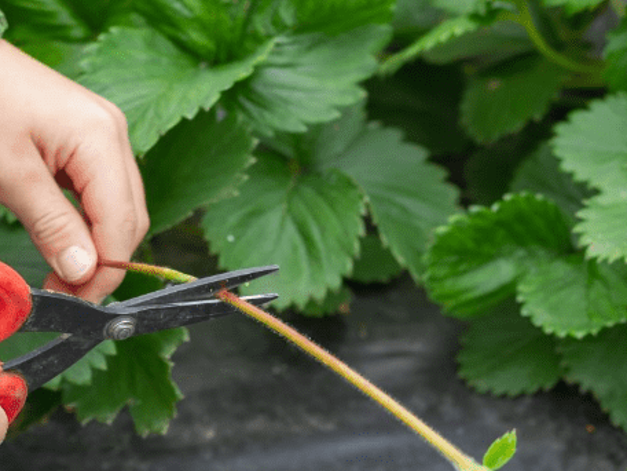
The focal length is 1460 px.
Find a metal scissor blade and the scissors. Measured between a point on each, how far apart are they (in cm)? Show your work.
Metal scissor blade: pixel (121, 328), depth: about 53.0 cm
Scissors: pixel (47, 316), depth: about 51.9 cm
Gap in the image plane: about 2.6 cm
Depth gap = 53.0 - 51.9 = 1.1 cm
Total distance = sqrt(gap in the image plane^2 + depth gap^2) = sqrt(2.6^2 + 1.1^2) = 2.8 cm
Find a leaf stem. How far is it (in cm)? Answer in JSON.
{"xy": [348, 375], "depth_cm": 54.5}
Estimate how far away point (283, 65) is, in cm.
67.0
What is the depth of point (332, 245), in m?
0.673
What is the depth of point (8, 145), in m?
0.547
